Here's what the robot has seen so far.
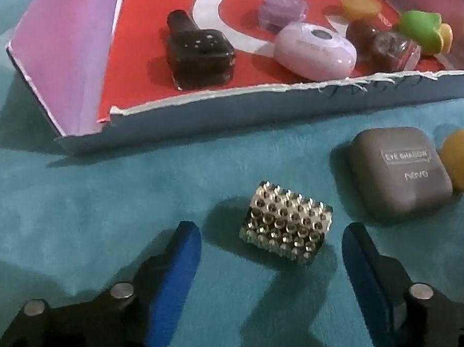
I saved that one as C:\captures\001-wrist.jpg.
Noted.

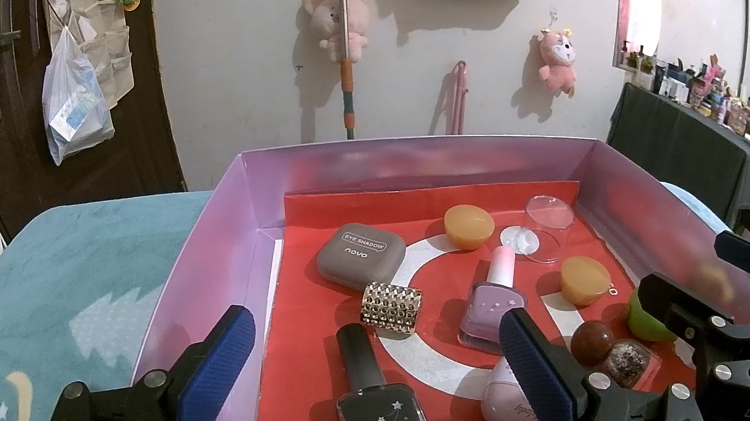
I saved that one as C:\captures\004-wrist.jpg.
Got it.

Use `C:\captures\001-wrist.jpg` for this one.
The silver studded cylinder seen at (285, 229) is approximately 3 cm in width.
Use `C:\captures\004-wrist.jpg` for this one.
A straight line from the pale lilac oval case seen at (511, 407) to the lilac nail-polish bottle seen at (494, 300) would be 6 cm long.
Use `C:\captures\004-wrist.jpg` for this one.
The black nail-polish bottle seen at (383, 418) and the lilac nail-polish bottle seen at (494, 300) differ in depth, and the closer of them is the black nail-polish bottle.
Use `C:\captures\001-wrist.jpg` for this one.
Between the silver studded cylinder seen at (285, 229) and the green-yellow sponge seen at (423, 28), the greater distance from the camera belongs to the green-yellow sponge.
